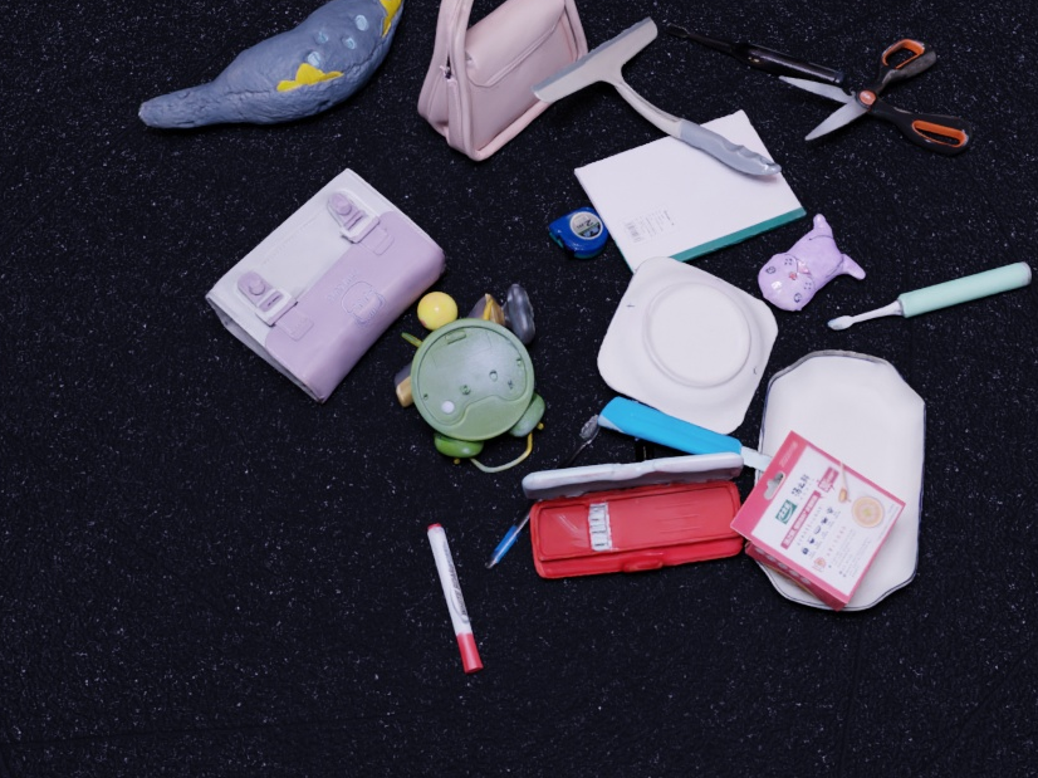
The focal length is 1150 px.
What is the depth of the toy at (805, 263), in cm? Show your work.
Edge pixels: (764, 298), (837, 245)
Actual size across the view ~ 9.4 cm
Apparent size = sqrt((837 - 764)**2 + (298 - 245)**2) = 90 px
Distance = focal length * actual size / apparent size = 1150 * 9.4 / 90 = 120.1 cm
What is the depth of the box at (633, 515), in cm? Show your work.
Edge pixels: (528, 525), (740, 504)
Actual size across the view ~ 19.7 cm
Apparent size = sqrt((740 - 528)**2 + (525 - 504)**2) = 213 px
Distance = focal length * actual size / apparent size = 1150 * 19.7 / 213 = 106.4 cm
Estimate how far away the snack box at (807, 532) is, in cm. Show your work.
Edge pixels: (755, 485), (873, 560)
Actual size across the view ~ 12.9 cm
Apparent size = sqrt((873 - 755)**2 + (560 - 485)**2) = 140 px
Distance = focal length * actual size / apparent size = 1150 * 12.9 / 140 = 106.0 cm
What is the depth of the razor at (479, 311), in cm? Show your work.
Edge pixels: (394, 378), (533, 306)
Actual size across the view ~ 15.7 cm
Apparent size = sqrt((533 - 394)**2 + (378 - 306)**2) = 157 px
Distance = focal length * actual size / apparent size = 1150 * 15.7 / 157 = 115.0 cm
